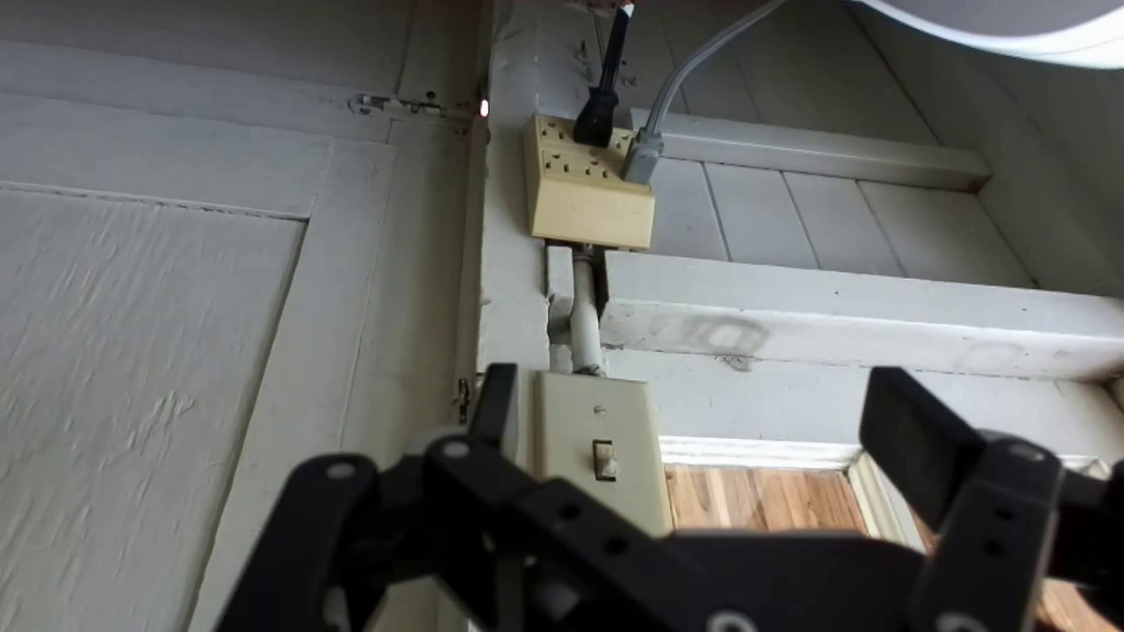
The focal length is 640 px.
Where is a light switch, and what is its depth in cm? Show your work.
Pixel: (599, 428)
Opposite edges: (533, 452), (660, 454)
Span in pixels = √((660 - 533)² + (454 - 452)²) = 127 px
Real span ≈ 6.9 cm
Distance = focal length · real span / span in pixels = 640 · 6.9 / 127 = 34.8 cm
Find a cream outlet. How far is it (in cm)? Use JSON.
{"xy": [594, 210], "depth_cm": 44.0}
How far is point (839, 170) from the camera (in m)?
0.650
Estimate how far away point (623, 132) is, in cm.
49.5
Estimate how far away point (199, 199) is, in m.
0.478
